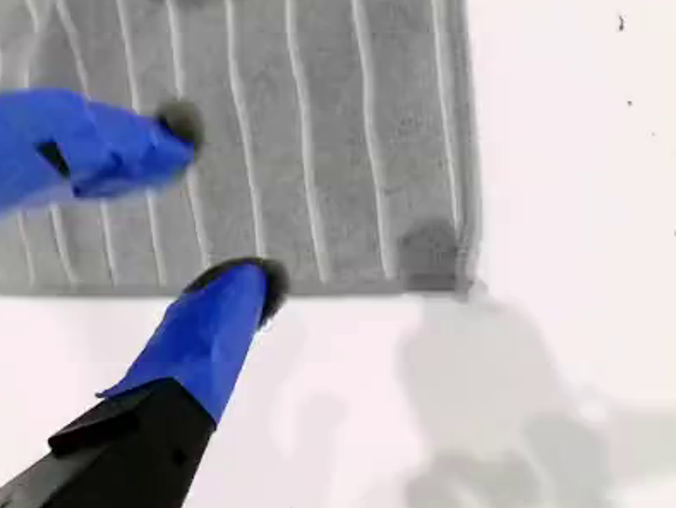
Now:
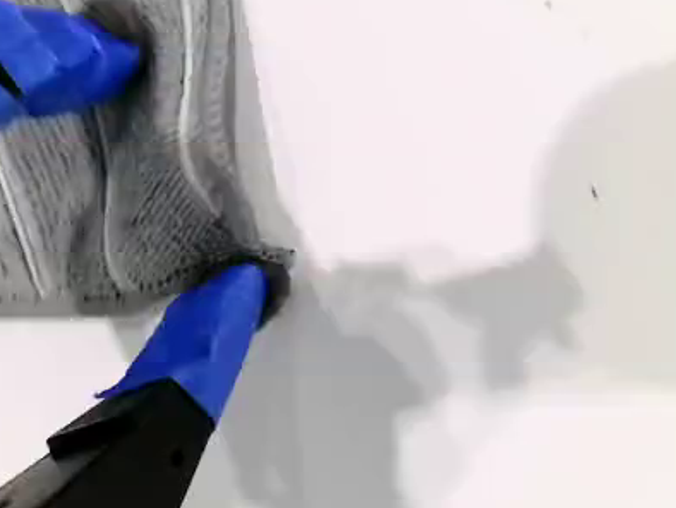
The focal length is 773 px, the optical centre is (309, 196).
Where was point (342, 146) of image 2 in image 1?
[531, 233]
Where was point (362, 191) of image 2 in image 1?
[542, 262]
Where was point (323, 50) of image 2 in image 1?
[524, 174]
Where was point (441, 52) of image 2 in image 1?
[600, 181]
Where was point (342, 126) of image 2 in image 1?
[532, 221]
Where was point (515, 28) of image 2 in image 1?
[647, 170]
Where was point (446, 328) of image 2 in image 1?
[592, 356]
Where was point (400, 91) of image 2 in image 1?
[572, 202]
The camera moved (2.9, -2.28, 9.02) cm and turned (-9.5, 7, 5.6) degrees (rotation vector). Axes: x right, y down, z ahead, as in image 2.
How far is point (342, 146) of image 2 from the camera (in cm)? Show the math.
Same point in image 1: (531, 233)
Lens distortion: small
Without the rotation = (531, 233) rotated by (9.5, -7, -5.6) degrees = (429, 88)
Parallax in x = 429 - 342 = 87 px
Pixels from centre = 429 - 309 = 120 px
Depth = (focal length × move right - pixels from centre × move ahead) / parallax = (773 × 2.9 - 120 × 9.02) / 87 = (2241.7 - 1082.4) / 87 = 1159.3 / 87 = 13.3 cm
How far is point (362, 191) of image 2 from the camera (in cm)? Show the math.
Same point in image 1: (542, 262)
Lens distortion: small
Without the rotation = (542, 262) rotated by (9.5, -7, -5.6) degrees = (441, 116)
Parallax in x = 441 - 362 = 79 px
Pixels from centre = 441 - 309 = 132 px
Depth = (focal length × move right - pixels from centre × move ahead) / parallax = (773 × 2.9 - 132 × 9.02) / 79 = (2241.7 - 1190.64) / 79 = 1051.06 / 79 = 13.3 cm
